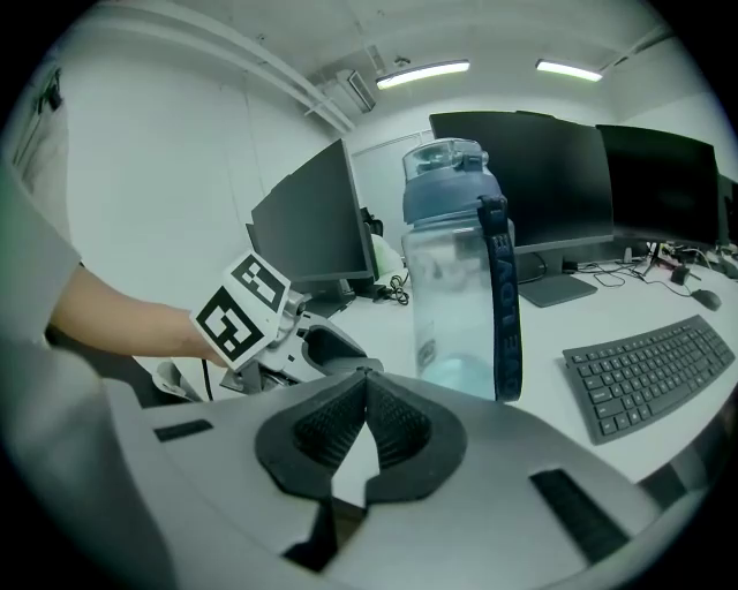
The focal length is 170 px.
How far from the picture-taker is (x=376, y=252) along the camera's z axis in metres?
0.787

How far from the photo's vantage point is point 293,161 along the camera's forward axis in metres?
1.675

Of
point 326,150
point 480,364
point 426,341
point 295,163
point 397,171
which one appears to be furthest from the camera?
point 397,171

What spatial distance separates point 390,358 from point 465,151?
29.1 centimetres

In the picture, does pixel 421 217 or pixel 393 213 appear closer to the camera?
pixel 421 217

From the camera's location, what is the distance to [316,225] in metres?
0.427

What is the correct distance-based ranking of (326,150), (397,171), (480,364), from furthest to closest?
(397,171)
(326,150)
(480,364)

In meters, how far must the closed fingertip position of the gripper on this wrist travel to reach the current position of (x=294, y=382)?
0.082

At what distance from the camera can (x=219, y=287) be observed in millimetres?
106

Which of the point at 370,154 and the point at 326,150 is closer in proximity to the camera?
the point at 326,150

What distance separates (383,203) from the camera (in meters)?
2.701

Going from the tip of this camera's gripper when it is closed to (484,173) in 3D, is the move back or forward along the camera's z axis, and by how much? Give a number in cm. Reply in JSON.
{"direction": "back", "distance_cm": 2.8}

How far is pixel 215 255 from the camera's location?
0.940 m

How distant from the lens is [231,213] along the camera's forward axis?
41.26 inches

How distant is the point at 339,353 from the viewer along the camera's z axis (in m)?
0.234

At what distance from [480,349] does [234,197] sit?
166.9 centimetres

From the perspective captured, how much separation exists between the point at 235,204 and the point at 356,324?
1415mm

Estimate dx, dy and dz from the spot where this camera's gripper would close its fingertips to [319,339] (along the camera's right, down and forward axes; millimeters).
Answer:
(-60, 13, 118)

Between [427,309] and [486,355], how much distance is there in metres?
0.050

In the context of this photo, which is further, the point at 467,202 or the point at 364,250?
the point at 364,250

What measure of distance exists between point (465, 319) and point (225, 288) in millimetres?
167

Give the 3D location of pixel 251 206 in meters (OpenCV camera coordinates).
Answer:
(-0.990, -0.703, 1.220)

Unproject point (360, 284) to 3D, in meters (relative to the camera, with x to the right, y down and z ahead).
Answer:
(-0.035, -0.023, 0.642)

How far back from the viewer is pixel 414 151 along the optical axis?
0.093m

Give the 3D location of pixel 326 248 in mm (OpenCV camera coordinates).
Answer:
(-110, -108, 433)

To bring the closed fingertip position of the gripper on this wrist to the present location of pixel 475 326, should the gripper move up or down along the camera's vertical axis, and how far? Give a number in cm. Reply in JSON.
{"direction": "up", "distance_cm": 3.0}
